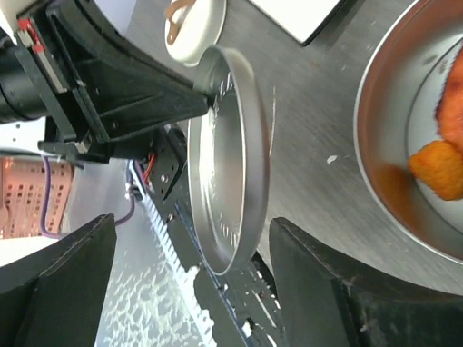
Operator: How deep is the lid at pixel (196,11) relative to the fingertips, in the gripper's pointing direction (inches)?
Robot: 13.2 in
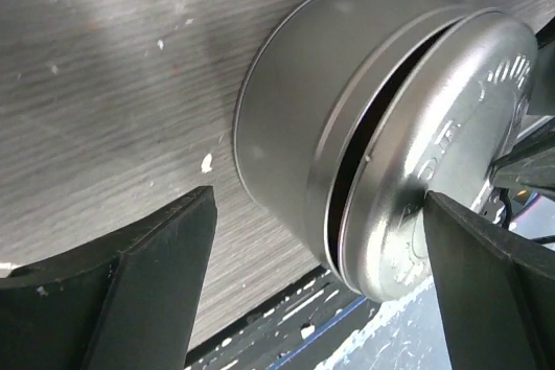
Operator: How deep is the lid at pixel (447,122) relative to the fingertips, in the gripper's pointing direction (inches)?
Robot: 0.7 in
